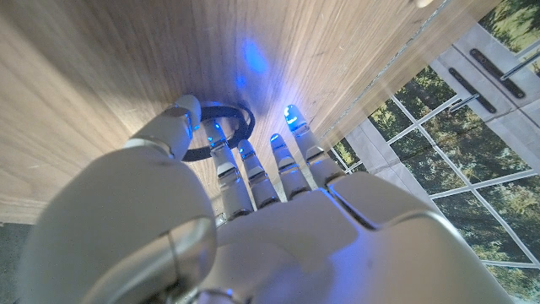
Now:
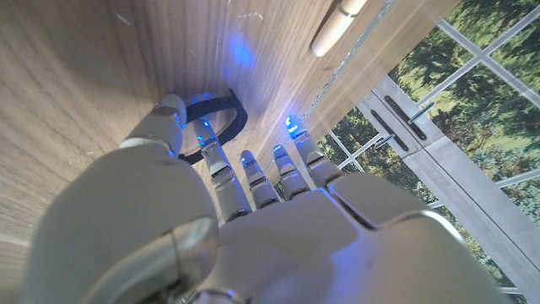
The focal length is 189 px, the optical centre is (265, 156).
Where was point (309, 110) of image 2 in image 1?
[382, 70]
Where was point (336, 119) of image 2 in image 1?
[402, 82]
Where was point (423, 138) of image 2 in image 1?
[521, 96]
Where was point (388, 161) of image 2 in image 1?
[465, 126]
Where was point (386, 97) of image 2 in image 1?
[471, 51]
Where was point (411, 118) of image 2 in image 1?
[505, 73]
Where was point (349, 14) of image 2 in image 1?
out of view
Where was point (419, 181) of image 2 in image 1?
[507, 147]
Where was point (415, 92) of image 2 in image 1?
[516, 40]
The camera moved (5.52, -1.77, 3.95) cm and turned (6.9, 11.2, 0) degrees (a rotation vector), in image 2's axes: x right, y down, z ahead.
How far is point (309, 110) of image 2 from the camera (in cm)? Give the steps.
In image 1: (382, 70)
Lens distortion: small, but non-square pixels can throw off triangulation
Depth by eye ~ 32.1 cm
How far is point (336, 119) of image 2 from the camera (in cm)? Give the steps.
In image 1: (402, 82)
Lens distortion: small, but non-square pixels can throw off triangulation
Depth by eye ~ 50.7 cm
